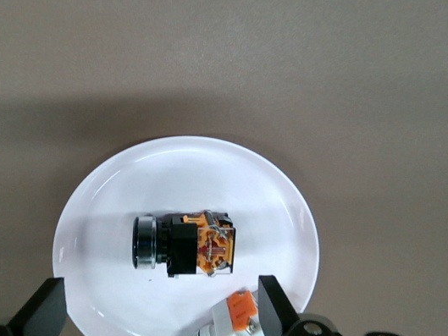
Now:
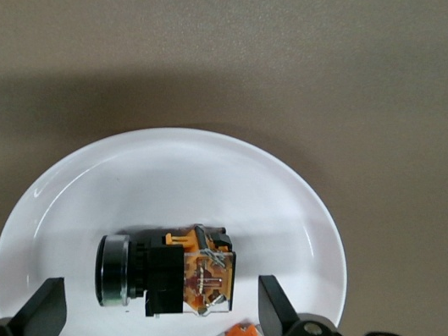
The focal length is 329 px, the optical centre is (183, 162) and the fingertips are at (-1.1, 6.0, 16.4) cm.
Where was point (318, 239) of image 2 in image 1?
[297, 221]
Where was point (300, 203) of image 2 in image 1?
[284, 194]
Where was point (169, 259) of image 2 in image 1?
[186, 233]
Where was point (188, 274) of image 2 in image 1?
[200, 244]
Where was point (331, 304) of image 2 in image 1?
[308, 270]
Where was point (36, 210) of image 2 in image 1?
[84, 199]
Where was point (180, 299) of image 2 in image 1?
[194, 263]
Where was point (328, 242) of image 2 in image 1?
[305, 224]
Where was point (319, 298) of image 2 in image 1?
[298, 264]
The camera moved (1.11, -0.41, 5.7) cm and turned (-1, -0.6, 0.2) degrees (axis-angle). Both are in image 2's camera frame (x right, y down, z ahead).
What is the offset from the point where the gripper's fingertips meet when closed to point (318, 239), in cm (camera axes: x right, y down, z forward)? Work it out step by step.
In image 1: (297, 221)
Lens distortion: small
Without the rotation = (297, 221) rotated by (1, 0.6, -0.2) degrees = (301, 215)
Shift in y = 215 - 239 = -24 px
Pixels from centre = 215 - 162 = 53 px
Depth = (focal length · move down - pixels from centre · move ahead) / shift = (329 · (-0.41) - 53 · 5.7) / (-24) = (-134.89 - 302.1) / (-24) = -436.99 / (-24) = 18.2 cm
Right of the camera = (x - centre x) · depth / focal length = (318 - 183) · 18.2 / 329 = 7.5 cm
Down from the camera = (y - centre y) · depth / focal length = (239 - 162) · 18.2 / 329 = 4.3 cm
Offset = (right, down, depth) - fingertips = (7.5, 4.3, 18.2) - (-1.1, 6.0, 16.4) = (8.6, -1.7, 1.8) cm
Between the fingers? no
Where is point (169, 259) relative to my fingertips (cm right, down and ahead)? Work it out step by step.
In image 1: (186, 233)
Lens distortion: small
Without the rotation = (186, 233) rotated by (1, 0.6, -0.2) degrees = (190, 227)
Shift in y = 227 - 259 = -32 px
Pixels from centre = 227 - 162 = 65 px
Depth = (focal length · move down - pixels from centre · move ahead) / shift = (329 · (-0.41) - 65 · 5.7) / (-32) = (-134.89 - 370.5) / (-32) = -505.39 / (-32) = 15.8 cm
Right of the camera = (x - centre x) · depth / focal length = (169 - 183) · 15.8 / 329 = -0.7 cm
Down from the camera = (y - centre y) · depth / focal length = (259 - 162) · 15.8 / 329 = 4.7 cm
Offset = (right, down, depth) - fingertips = (-0.7, 4.7, 15.8) - (-1.1, 6.0, 16.4) = (0.4, -1.3, -0.6) cm
Between the fingers? maybe
